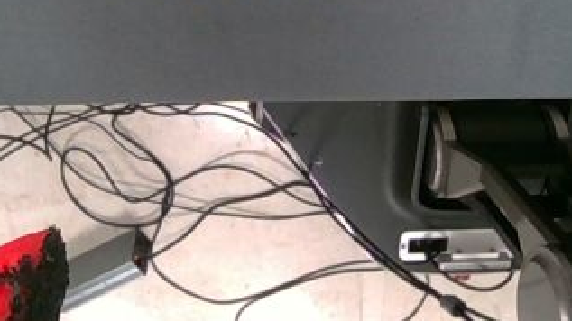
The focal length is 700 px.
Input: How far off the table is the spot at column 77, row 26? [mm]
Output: 0
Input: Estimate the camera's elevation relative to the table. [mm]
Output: 223
